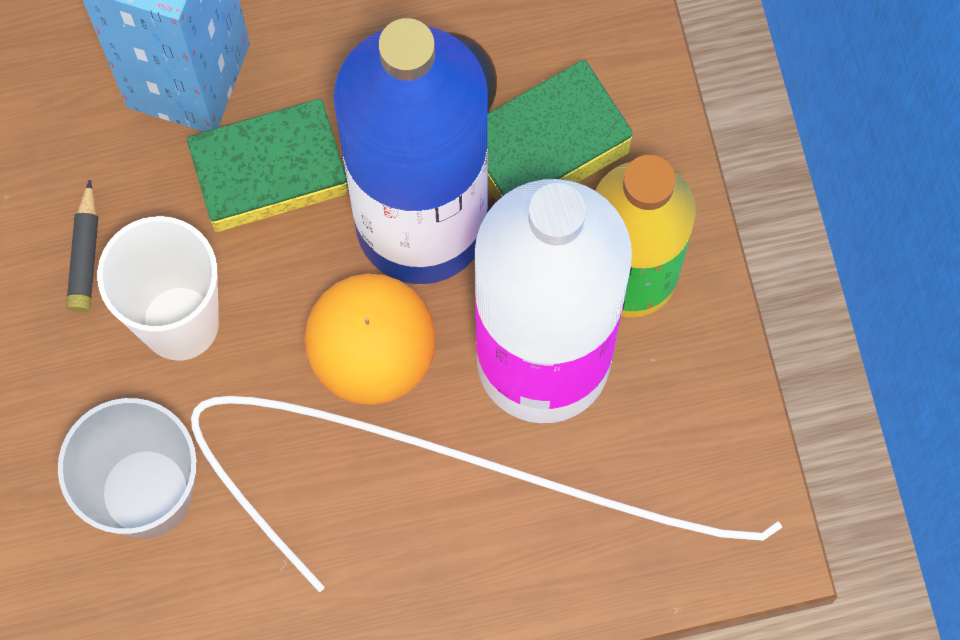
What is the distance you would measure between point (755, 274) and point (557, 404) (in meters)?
0.851

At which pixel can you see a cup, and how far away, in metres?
(162,285), 1.567 metres

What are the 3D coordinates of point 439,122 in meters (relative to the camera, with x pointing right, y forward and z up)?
(-0.023, 1.339, 0.110)

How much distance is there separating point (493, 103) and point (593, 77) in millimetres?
76

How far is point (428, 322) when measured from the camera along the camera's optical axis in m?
1.518

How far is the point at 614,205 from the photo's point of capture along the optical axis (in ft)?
4.702

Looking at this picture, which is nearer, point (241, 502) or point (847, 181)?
point (241, 502)

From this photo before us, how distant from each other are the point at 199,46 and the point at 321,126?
12.4 centimetres

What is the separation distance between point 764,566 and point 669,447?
0.320ft

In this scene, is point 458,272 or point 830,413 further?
point 830,413

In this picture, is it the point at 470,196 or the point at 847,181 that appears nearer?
the point at 470,196

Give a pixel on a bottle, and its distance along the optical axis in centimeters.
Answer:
(549, 298), 131.5 centimeters

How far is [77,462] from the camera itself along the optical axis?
148.8 cm

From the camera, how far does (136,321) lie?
5.066ft

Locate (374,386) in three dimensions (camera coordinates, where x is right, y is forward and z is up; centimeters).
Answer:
(-6.6, 150.3, -4.2)

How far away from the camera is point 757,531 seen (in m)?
1.538

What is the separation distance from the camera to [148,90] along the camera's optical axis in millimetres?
1564

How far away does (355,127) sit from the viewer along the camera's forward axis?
135.4 centimetres

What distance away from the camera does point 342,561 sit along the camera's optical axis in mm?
1533
